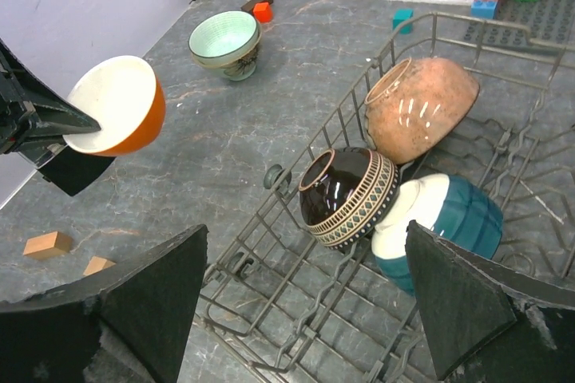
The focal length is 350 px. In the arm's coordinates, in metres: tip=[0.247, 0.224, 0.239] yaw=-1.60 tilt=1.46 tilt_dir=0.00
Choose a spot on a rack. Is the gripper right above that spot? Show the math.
Rack: at (312, 319)
Spot straight below the gripper: (367, 332)
Error right in the picture ≈ -0.054 m
Error up in the picture ≈ 0.014 m
Picture right, in the arm's axes = (cos(yaw), sin(yaw)) = (cos(-1.60), sin(-1.60)) = (-0.029, -1.000)
Picture up, in the arm's axes = (-sin(yaw), cos(yaw)) = (1.000, -0.029)
Move = error right × picture right + error up × picture up = -0.054 × (-0.029, -1.000) + 0.014 × (1.000, -0.029) = (0.016, 0.054) m
New position = tip + move = (0.247, 0.224) + (0.016, 0.054) = (0.263, 0.278) m
Distance to move = √(0.016² + 0.054²) = 0.056 m
Lined up (within 0.02 m)? 0.056 ≥ 0.02, so no
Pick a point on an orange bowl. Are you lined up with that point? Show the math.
Orange bowl: at (117, 92)
Spot straight below the gripper: (367, 332)
Error right in the picture ≈ -0.241 m
Error up in the picture ≈ 0.240 m
Picture right, in the arm's axes = (cos(yaw), sin(yaw)) = (cos(-1.60), sin(-1.60)) = (-0.029, -1.000)
Picture up, in the arm's axes = (-sin(yaw), cos(yaw)) = (1.000, -0.029)
Move = error right × picture right + error up × picture up = -0.241 × (-0.029, -1.000) + 0.240 × (1.000, -0.029) = (0.247, 0.234) m
New position = tip + move = (0.247, 0.224) + (0.247, 0.234) = (0.494, 0.458) m
Distance to move = √(0.247² + 0.234²) = 0.340 m
Lined up (within 0.02 m)? 0.340 ≥ 0.02, so no
